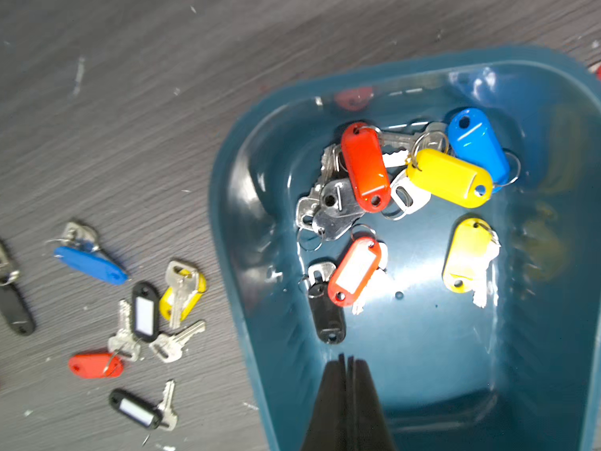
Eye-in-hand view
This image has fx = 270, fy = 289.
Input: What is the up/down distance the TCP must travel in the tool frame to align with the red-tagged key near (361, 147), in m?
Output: Up: 0.060 m
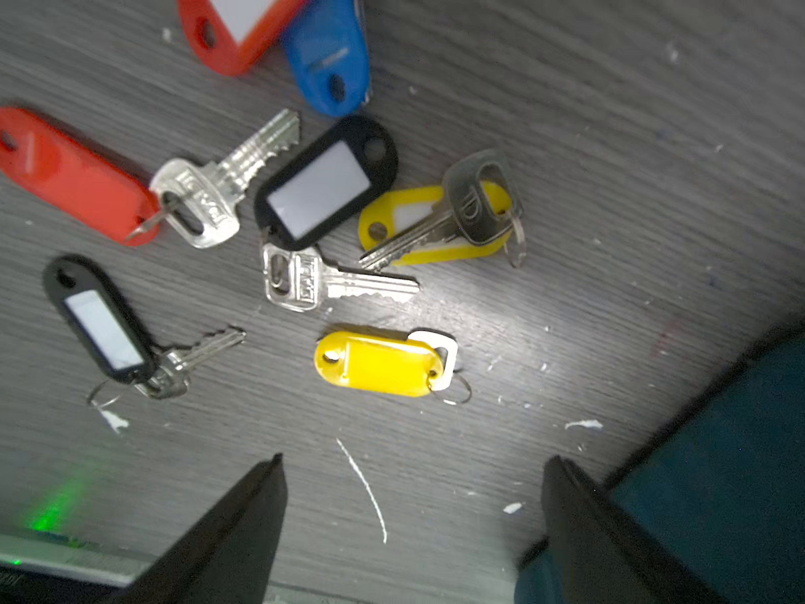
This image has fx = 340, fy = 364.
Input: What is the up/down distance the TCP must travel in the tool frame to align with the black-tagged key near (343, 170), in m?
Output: Up: 0.073 m
